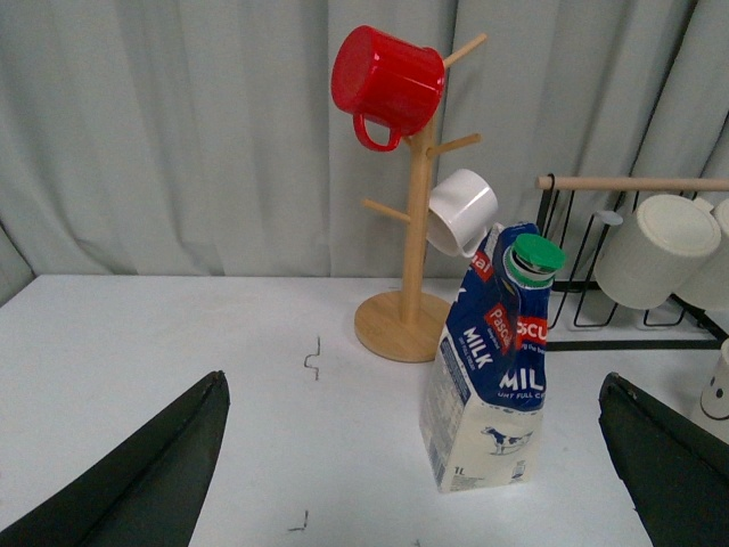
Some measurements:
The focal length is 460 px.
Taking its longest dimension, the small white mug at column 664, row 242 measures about 12.9 centimeters.
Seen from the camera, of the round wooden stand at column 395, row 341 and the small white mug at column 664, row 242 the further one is the round wooden stand.
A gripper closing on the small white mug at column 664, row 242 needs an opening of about 7.7 centimeters.
